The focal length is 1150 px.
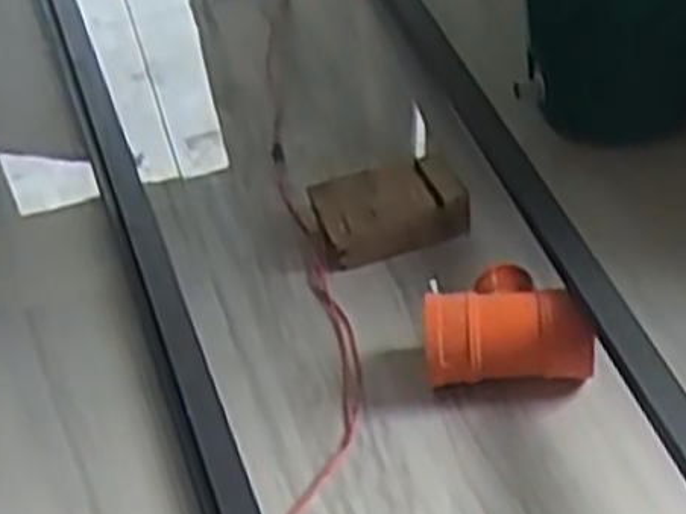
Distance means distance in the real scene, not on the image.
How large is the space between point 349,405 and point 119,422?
280 millimetres

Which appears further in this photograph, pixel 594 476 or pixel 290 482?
pixel 290 482

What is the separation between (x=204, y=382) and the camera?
1.238 metres

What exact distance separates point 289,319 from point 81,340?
22.6cm

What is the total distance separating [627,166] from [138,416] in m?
0.618

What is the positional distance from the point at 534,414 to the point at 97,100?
817 millimetres

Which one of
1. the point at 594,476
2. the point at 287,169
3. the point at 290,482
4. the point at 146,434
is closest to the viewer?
the point at 594,476

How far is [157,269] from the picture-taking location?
1290 mm

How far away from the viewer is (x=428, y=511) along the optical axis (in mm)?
994

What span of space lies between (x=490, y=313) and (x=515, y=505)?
0.581ft

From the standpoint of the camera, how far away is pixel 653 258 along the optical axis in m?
1.325

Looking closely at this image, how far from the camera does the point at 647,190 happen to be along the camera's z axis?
1.324 m

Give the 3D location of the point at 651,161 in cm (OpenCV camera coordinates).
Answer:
(36.0, -11.3, 132.3)

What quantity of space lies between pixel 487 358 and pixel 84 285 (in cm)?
48.4

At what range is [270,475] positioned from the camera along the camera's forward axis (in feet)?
3.735

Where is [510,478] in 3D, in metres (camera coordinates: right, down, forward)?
(0.150, 0.200, 1.019)

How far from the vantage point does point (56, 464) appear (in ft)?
4.016

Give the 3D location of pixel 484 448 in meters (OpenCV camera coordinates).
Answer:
(0.130, 0.176, 1.044)

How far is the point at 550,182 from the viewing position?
133.9 centimetres

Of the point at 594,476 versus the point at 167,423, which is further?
the point at 167,423

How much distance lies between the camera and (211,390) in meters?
1.223

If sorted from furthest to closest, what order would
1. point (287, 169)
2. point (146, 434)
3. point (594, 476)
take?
point (287, 169) → point (146, 434) → point (594, 476)

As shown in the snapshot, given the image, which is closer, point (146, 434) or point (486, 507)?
point (486, 507)
